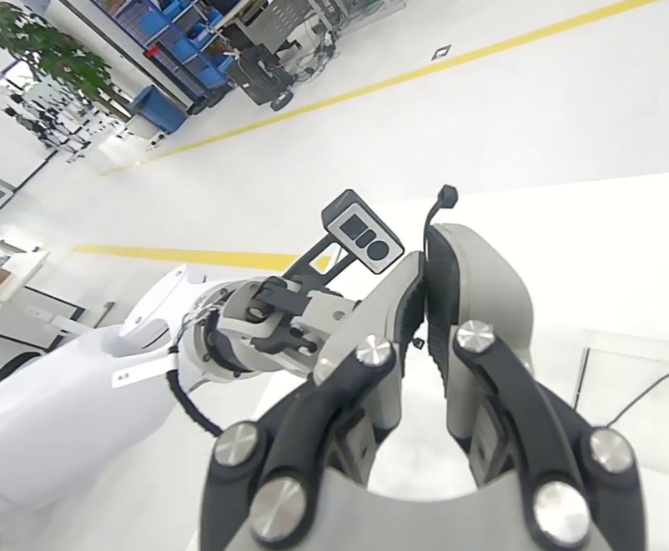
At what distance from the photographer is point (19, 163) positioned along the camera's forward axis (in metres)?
5.963

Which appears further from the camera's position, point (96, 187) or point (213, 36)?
point (96, 187)

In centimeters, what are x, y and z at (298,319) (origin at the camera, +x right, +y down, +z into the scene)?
(-1.5, 2.2, 20.5)

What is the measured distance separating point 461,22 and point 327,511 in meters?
3.057

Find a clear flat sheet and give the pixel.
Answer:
[649, 445]

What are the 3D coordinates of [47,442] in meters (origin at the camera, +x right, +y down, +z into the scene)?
(-0.181, 0.108, 0.311)

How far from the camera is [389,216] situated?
0.646 metres

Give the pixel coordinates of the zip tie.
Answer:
(446, 194)

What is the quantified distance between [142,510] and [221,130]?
350.5cm

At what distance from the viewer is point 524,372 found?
0.073m

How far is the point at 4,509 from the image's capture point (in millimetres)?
314

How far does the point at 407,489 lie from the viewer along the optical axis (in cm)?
38.6

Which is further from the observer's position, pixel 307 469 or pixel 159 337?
pixel 159 337

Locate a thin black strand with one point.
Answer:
(666,376)

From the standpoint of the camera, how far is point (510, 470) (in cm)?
6.7

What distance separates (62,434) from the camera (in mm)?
311

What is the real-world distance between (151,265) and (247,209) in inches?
38.52

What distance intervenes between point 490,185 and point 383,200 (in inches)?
22.66

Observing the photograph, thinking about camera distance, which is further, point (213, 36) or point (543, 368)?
point (213, 36)

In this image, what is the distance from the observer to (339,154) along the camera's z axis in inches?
94.91
